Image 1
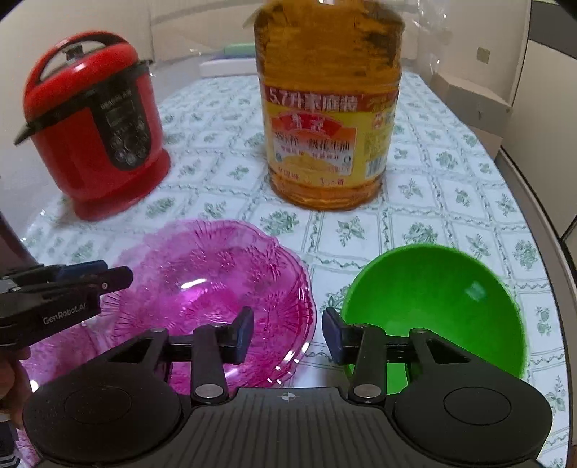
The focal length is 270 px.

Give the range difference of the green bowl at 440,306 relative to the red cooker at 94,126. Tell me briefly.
Depth difference is -4.2 centimetres.
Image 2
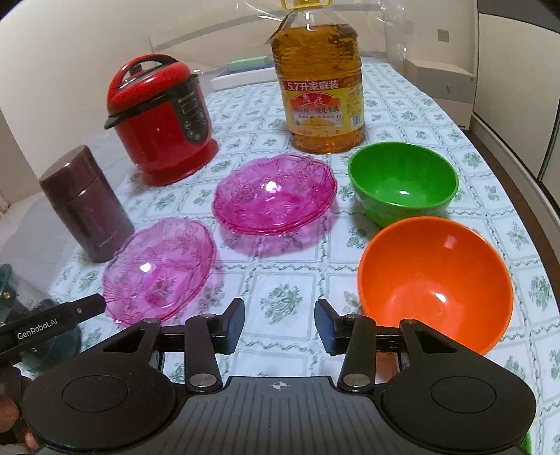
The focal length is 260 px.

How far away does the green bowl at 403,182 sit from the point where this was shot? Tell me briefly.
It's roughly 35.6 centimetres from the lens.
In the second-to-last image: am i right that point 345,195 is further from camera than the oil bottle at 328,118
Yes.
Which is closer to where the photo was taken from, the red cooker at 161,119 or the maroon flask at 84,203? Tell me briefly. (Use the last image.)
That would be the maroon flask.
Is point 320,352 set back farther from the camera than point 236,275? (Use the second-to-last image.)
No.
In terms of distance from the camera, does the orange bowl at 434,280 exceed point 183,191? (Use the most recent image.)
No.
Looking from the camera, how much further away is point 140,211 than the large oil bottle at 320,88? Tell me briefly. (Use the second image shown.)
Approximately 8.0 centimetres.
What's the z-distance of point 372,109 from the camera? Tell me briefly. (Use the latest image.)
Looks like 60.4 centimetres.
